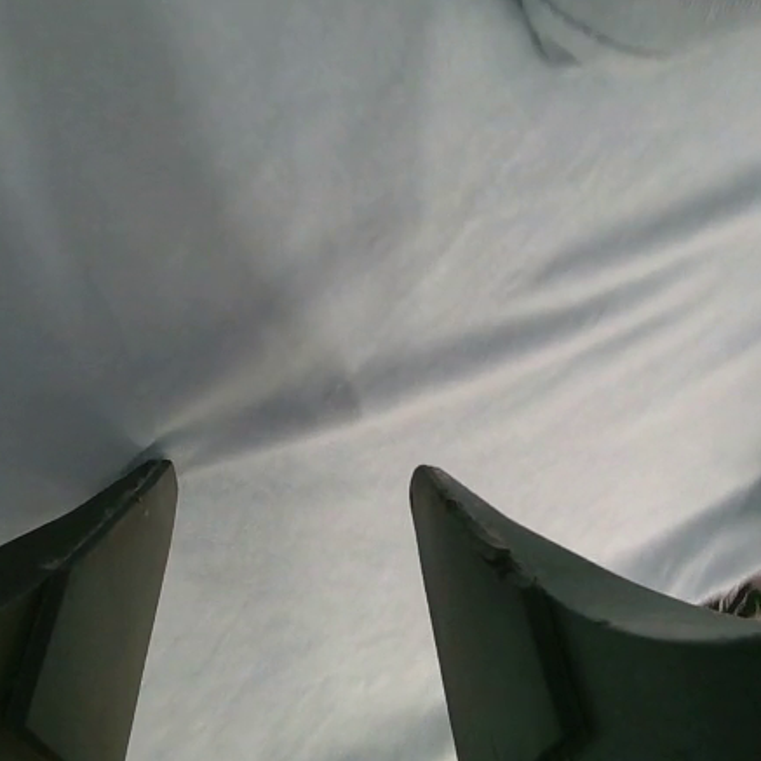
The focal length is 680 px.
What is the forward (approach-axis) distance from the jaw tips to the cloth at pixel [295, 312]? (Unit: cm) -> 2.6 cm
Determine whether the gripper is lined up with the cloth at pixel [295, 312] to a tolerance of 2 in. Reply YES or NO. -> YES
